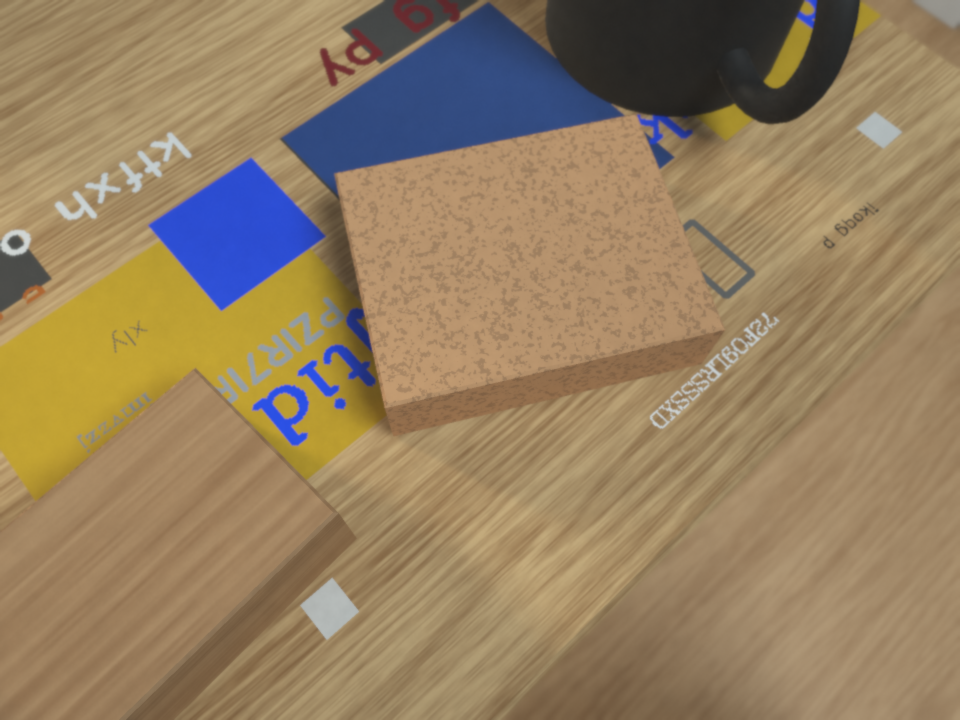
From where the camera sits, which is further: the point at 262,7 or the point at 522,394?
the point at 262,7

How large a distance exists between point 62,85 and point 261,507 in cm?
17.8

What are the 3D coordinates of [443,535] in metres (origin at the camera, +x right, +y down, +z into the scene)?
(-0.010, 0.046, 0.207)

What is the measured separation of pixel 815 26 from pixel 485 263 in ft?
0.325

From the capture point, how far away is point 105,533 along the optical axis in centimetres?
17.4

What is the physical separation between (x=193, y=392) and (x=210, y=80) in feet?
0.428

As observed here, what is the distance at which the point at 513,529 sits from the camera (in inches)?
8.17

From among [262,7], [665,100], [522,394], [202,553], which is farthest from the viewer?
[262,7]

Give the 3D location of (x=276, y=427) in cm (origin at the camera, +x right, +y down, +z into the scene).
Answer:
(-5.6, 1.9, 21.8)

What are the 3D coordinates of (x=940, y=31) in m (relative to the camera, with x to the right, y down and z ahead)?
(0.852, -0.608, 1.461)

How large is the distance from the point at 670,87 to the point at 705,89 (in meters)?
0.012

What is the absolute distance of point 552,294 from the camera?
0.207m

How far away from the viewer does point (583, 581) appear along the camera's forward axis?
20.2 centimetres

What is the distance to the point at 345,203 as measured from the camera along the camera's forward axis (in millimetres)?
218

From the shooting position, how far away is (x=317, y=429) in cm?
21.8

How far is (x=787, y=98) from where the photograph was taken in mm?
211

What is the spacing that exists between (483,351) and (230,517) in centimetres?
7.2

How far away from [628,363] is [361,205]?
8.5 cm

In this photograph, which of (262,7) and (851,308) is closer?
(851,308)

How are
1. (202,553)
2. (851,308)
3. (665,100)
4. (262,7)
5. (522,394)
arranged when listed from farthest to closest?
1. (262,7)
2. (665,100)
3. (851,308)
4. (522,394)
5. (202,553)

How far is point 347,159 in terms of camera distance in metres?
0.254

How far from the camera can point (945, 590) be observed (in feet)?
3.496
